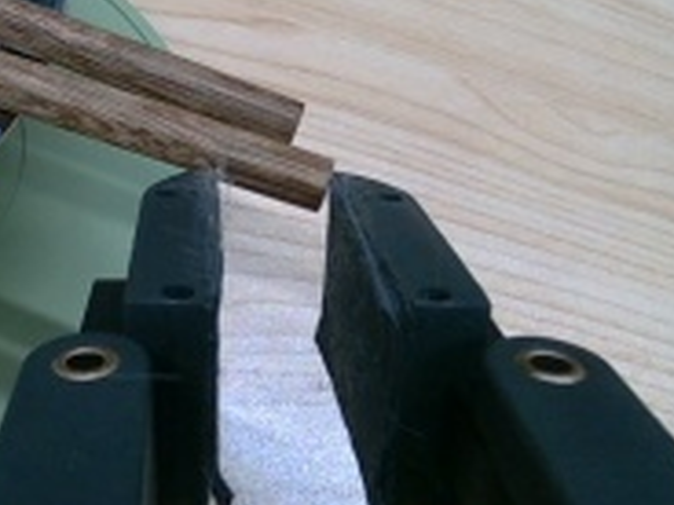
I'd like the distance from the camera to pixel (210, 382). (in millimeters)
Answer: About 77mm.
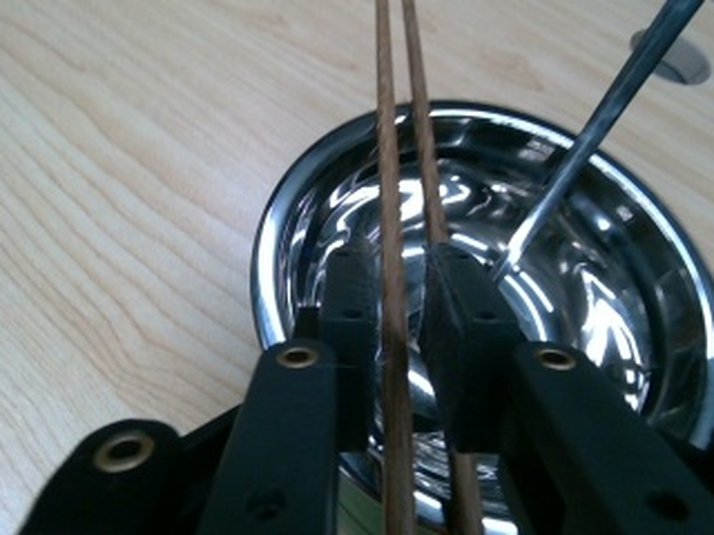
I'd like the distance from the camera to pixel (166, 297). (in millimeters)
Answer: About 176mm.
